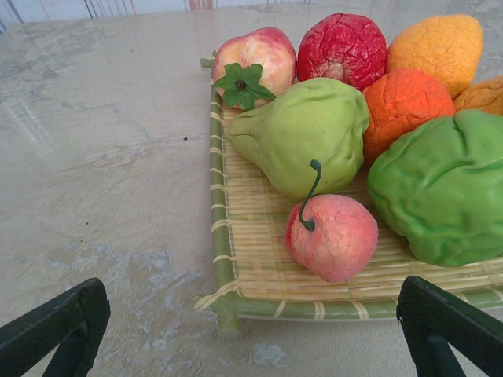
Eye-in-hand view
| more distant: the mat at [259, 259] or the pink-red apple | mat |
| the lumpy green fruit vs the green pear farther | green pear |
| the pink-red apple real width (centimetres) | 4.2 |
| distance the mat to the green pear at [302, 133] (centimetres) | 6.7 |
